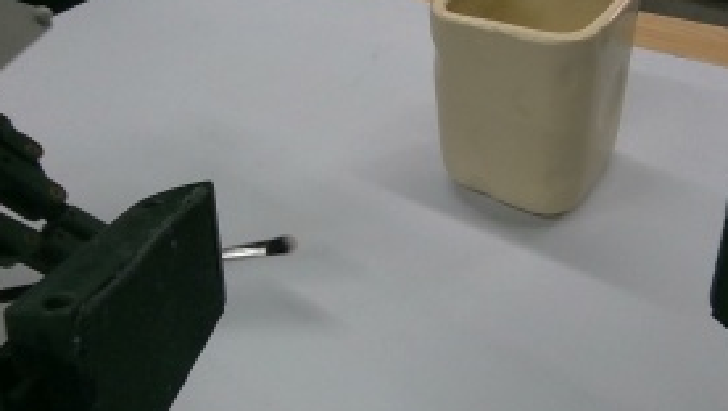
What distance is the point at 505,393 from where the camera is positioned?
0.765 ft

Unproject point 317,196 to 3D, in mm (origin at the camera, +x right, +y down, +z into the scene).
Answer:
(-26, -6, 338)

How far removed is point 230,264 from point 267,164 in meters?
0.08

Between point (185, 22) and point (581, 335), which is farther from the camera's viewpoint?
point (185, 22)

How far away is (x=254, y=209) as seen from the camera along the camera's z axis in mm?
338

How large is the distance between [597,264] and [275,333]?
15.6cm

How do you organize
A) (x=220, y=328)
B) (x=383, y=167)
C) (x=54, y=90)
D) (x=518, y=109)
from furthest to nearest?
(x=54, y=90) > (x=383, y=167) > (x=220, y=328) > (x=518, y=109)

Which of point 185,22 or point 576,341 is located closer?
point 576,341

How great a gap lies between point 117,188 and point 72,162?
0.176ft

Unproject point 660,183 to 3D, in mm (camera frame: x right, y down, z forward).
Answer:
(163, -12, 300)

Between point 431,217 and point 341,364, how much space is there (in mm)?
95

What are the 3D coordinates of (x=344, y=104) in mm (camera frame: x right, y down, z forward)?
(-13, -72, 404)

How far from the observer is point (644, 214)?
0.29 metres

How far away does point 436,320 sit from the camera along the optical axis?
0.26 meters

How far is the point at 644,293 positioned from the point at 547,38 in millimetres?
125

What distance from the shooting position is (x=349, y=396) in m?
0.24

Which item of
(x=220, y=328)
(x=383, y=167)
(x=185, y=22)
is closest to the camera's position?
(x=220, y=328)

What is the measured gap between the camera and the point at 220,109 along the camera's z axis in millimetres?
422

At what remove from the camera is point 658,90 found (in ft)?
1.18

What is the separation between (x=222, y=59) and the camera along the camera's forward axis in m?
0.48

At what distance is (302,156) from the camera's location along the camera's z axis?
1.202 feet

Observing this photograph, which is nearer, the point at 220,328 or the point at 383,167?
the point at 220,328

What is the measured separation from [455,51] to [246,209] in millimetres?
156
